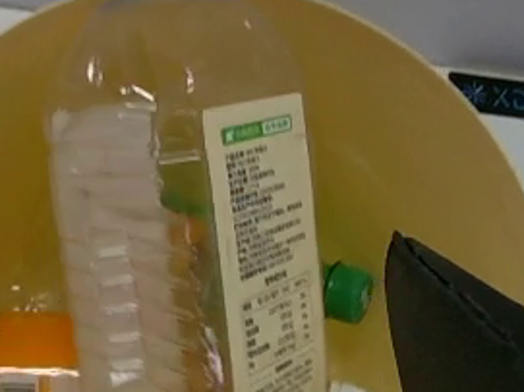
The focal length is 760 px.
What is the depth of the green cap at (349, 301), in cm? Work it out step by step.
Physical size ≈ 3.2 cm
Opposite edges: (349, 263), (349, 323)
Apparent size = 323 - 263 = 60 px
Depth = focal length * physical size / apparent size = 760 * 3.2 / 60 = 40.5 cm
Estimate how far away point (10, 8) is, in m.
0.557
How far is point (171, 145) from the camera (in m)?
0.259
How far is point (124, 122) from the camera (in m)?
0.262
